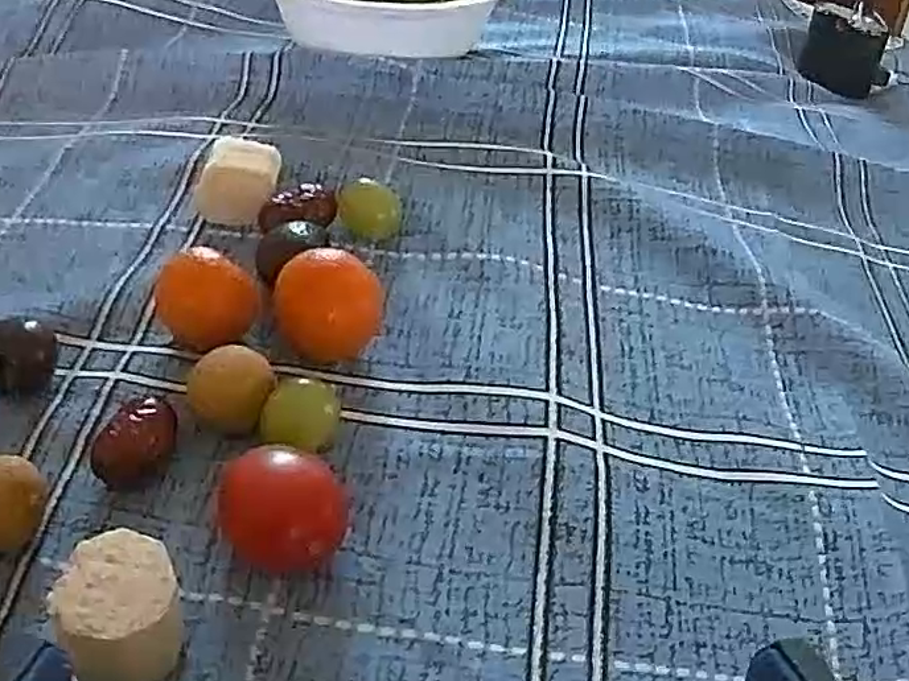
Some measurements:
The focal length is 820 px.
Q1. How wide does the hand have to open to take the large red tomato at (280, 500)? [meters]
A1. 0.033 m

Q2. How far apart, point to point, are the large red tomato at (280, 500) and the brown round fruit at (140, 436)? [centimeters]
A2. 5.0 cm

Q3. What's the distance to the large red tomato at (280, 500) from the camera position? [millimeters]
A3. 196 mm

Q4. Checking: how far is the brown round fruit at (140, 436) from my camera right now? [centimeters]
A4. 21.7 cm

